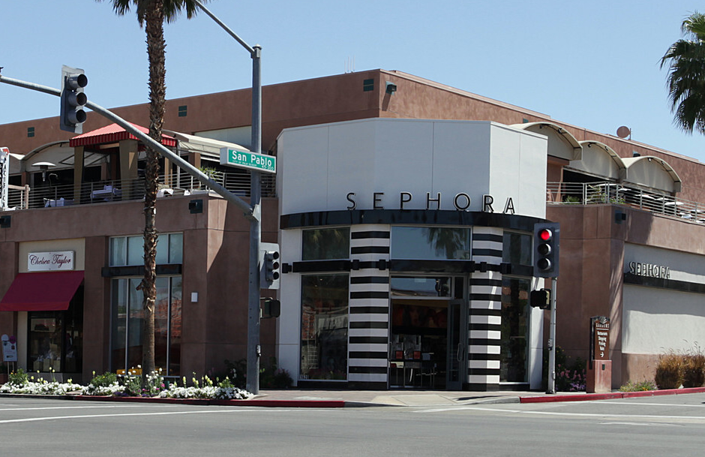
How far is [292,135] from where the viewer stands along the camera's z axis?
127 ft

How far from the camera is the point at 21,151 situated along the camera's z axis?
173 feet

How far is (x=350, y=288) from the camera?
3688 centimetres

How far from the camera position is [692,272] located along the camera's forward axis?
46136 millimetres

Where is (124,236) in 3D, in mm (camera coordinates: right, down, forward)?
(-7558, 256, 41814)

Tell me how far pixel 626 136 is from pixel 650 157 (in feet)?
10.9

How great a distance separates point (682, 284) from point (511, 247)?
10012 mm

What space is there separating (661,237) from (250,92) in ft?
48.7

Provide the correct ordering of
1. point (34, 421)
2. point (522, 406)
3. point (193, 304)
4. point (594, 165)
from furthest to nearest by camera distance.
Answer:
1. point (594, 165)
2. point (193, 304)
3. point (522, 406)
4. point (34, 421)

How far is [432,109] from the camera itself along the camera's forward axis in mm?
44101

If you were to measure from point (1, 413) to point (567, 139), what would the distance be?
25201mm

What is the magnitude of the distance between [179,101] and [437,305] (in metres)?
15.0

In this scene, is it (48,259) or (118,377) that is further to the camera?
(48,259)

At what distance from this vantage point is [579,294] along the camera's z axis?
41.0 m

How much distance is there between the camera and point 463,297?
122ft

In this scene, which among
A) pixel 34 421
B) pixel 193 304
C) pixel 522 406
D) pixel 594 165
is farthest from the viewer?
pixel 594 165

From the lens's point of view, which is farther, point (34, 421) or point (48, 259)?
point (48, 259)

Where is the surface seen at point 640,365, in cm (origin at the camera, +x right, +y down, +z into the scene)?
(930, 444, 4263)

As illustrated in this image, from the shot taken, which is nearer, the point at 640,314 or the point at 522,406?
the point at 522,406

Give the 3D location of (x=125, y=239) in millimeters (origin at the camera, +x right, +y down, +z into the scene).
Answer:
(-7567, 357, 42005)

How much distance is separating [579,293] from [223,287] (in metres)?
11.2

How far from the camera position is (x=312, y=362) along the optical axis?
37255 mm

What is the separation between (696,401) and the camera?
34458mm
